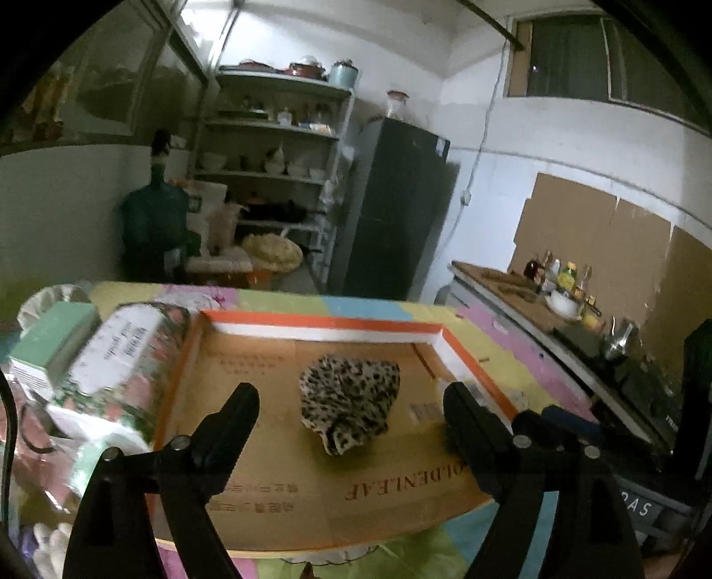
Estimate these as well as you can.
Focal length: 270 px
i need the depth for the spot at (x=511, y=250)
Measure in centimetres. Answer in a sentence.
The depth is 142.5 centimetres.

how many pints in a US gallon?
8 pints

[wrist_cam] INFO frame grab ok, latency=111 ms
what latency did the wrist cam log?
111 ms

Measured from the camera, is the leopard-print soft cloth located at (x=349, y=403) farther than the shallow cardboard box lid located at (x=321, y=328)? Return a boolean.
false

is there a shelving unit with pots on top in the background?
yes, there is

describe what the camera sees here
A kitchen with a colorful table holding a shallow cardboard tray with a spotted cloth in it, with gripper fingers in front and shelves, a dark fridge and a counter with bottles behind.

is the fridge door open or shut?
The fridge door looks shut.

